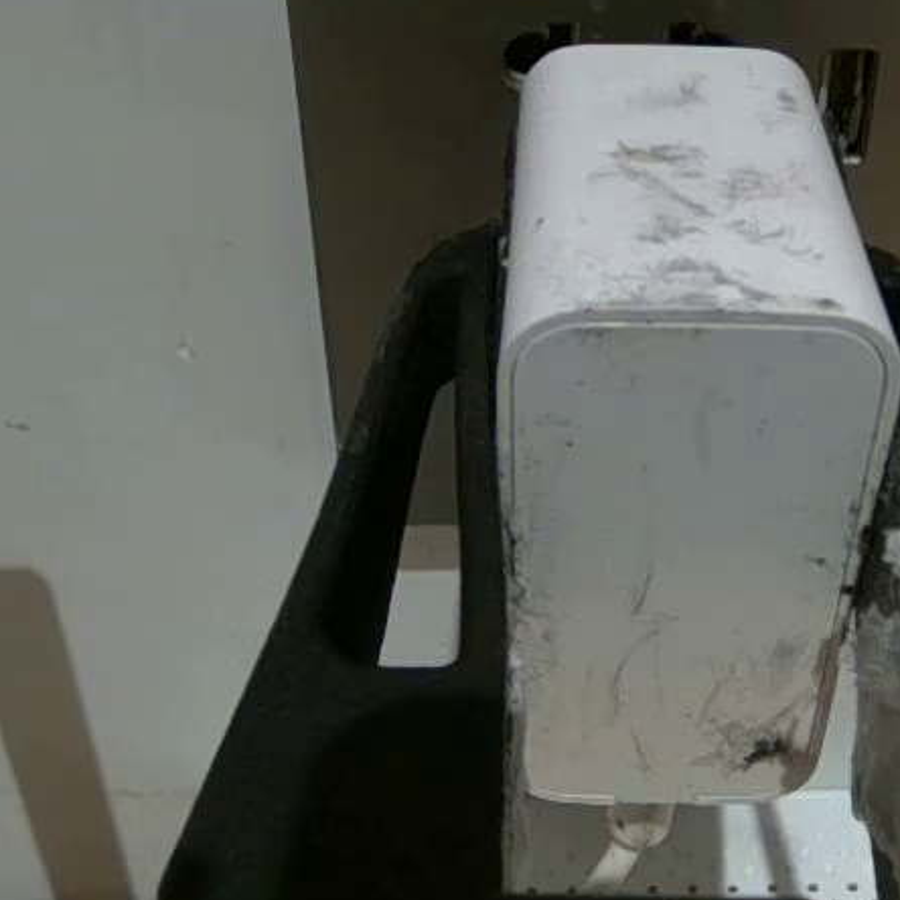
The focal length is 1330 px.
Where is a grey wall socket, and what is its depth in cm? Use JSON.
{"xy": [426, 29], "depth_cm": 13.5}
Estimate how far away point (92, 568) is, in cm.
18.9
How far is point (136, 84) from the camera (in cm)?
15.0
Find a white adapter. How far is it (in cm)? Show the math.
Pixel: (696, 495)
Opposite edges: (497, 429), (894, 429)
Size in the image = 894 - 497 = 397 px
Physical size ≈ 3.0 cm
Depth = focal length × physical size / size in the image = 1330 × 3.0 / 397 = 10.1 cm
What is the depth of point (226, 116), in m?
0.152
